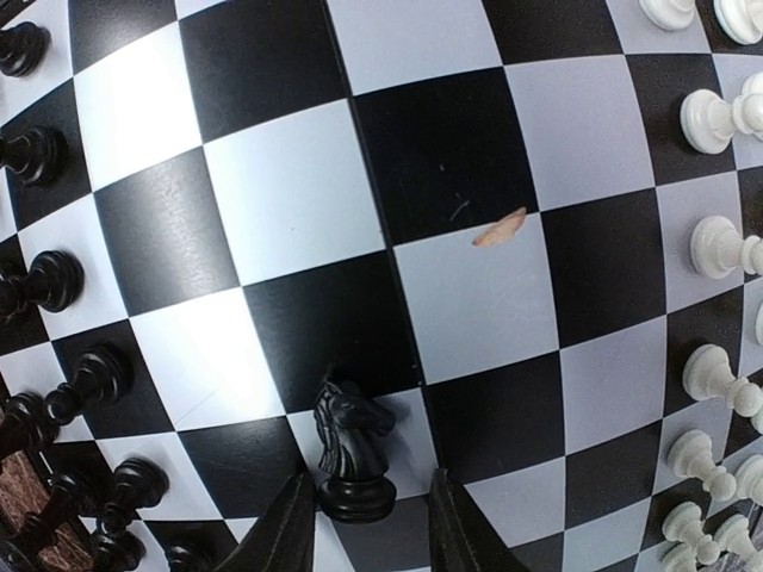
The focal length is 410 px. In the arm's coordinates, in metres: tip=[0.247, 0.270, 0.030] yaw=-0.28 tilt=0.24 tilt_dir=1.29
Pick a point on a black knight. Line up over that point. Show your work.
Black knight: pixel (355, 452)
Where the gripper would land: (372, 494)
Error right in the image: about -0.003 m
Error up in the image: about 0.018 m
Image right, in the arm's axes = (cos(yaw), sin(yaw)) = (cos(-0.28), sin(-0.28)) = (0.961, -0.276)
Image up, in the arm's axes = (-sin(yaw), cos(yaw)) = (0.276, 0.961)
Move = error right * image right + error up * image up = -0.003 * (0.961, -0.276) + 0.018 * (0.276, 0.961) = (0.002, 0.018) m
New position = tip + move = (0.247, 0.270) + (0.002, 0.018) = (0.249, 0.288) m
Length of the move = sqrt(0.002^2 + 0.018^2) = 0.018 m
Lined up to begin with (within 0.02 m)? 0.018 < 0.02, so yes
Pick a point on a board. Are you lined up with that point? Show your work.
Board: pixel (299, 190)
Where the gripper would land: (372, 494)
Error right in the image: about -0.013 m
Error up in the image: about 0.072 m
Image right, in the arm's axes = (cos(yaw), sin(yaw)) = (cos(-0.28), sin(-0.28)) = (0.961, -0.276)
Image up, in the arm's axes = (-sin(yaw), cos(yaw)) = (0.276, 0.961)
Move = error right * image right + error up * image up = -0.013 * (0.961, -0.276) + 0.072 * (0.276, 0.961) = (0.007, 0.073) m
New position = tip + move = (0.247, 0.270) + (0.007, 0.073) = (0.254, 0.343) m
Length of the move = sqrt(0.007^2 + 0.073^2) = 0.073 m
Lined up (within 0.02 m)? 0.073 >= 0.02, so no
